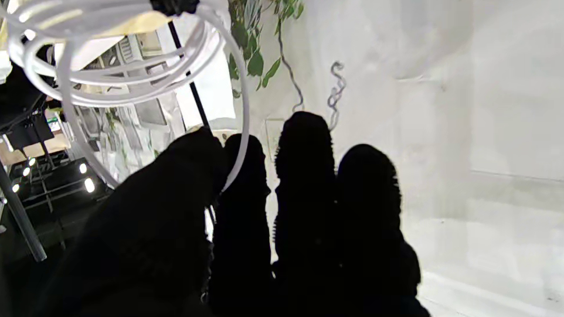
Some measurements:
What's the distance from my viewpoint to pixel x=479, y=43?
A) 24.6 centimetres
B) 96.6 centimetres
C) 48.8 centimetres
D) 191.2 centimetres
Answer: C) 48.8 centimetres
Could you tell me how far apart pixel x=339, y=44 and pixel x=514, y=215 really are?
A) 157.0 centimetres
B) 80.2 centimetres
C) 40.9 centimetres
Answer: C) 40.9 centimetres
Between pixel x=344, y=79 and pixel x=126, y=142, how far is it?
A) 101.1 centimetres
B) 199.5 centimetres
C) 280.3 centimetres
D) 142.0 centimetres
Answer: B) 199.5 centimetres
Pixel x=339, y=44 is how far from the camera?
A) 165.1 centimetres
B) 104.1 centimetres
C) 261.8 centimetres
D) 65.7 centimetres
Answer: D) 65.7 centimetres
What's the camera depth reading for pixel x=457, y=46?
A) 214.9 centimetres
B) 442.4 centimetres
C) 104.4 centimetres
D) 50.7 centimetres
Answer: D) 50.7 centimetres
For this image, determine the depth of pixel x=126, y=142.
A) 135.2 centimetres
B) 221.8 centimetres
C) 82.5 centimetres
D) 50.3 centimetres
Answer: B) 221.8 centimetres
